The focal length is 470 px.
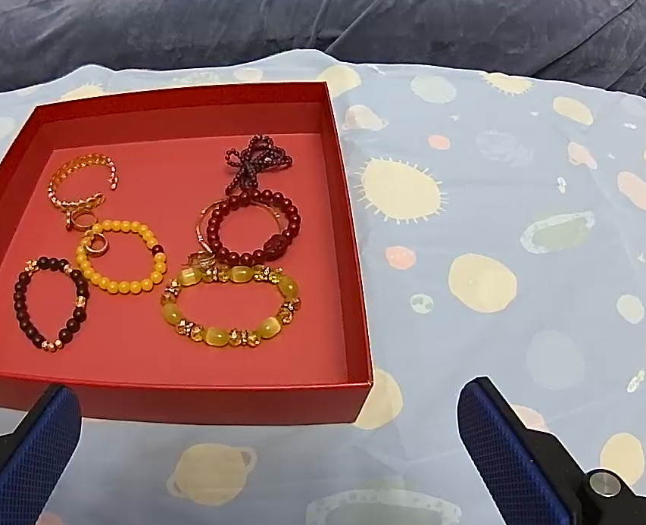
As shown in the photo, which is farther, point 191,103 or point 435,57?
point 435,57

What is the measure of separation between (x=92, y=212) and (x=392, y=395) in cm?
23.9

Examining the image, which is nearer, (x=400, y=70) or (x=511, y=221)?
(x=511, y=221)

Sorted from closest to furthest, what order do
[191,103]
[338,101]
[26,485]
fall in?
[26,485] → [191,103] → [338,101]

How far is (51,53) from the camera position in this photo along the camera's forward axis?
0.737 metres

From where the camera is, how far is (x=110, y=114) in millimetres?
337

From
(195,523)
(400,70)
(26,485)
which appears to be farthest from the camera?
(400,70)

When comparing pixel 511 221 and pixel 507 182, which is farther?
pixel 507 182

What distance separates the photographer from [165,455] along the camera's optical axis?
8.35 inches

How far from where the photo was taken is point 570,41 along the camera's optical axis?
0.827m

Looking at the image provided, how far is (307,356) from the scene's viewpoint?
25.2 centimetres

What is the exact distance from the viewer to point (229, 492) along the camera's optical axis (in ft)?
0.670

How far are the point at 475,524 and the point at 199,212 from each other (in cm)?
25.9

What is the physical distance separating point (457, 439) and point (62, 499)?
20.6 centimetres

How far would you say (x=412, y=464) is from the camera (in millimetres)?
217

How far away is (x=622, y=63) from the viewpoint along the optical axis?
857mm

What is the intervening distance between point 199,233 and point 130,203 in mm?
65

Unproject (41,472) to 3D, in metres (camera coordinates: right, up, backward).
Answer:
(-0.054, -0.042, -0.073)

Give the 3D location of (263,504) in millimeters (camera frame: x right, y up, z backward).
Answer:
(-26, -115, -202)

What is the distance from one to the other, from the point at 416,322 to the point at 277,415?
101 mm

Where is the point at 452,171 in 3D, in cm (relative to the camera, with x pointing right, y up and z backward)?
(10.3, 7.1, -35.6)

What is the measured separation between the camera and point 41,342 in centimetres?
24.0

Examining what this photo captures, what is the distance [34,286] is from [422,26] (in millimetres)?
812
